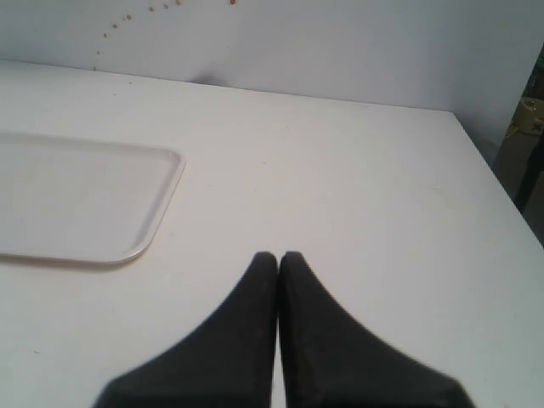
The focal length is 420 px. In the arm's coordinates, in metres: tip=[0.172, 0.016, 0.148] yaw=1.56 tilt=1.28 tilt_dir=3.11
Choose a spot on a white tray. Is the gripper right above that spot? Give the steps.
White tray: at (82, 200)
Where the gripper would land: below the picture
Gap right in the picture ≈ -0.171 m
Gap up in the picture ≈ 0.253 m
Picture right, in the arm's axes = (cos(yaw), sin(yaw)) = (cos(1.56), sin(1.56)) = (0.011, 1.000)
Picture up, in the arm's axes = (-sin(yaw), cos(yaw)) = (-1.000, 0.011)
Move = gap right × picture right + gap up × picture up = -0.171 × (0.011, 1.000) + 0.253 × (-1.000, 0.011) = (-0.255, -0.168) m
Target = tip + move = (0.172, 0.016) + (-0.255, -0.168) = (-0.083, -0.152) m
Length of the move = √((-0.255)² + (-0.168)²) = 0.305 m
Lined up (within 0.02 m)? 0.305 ≥ 0.02, so no
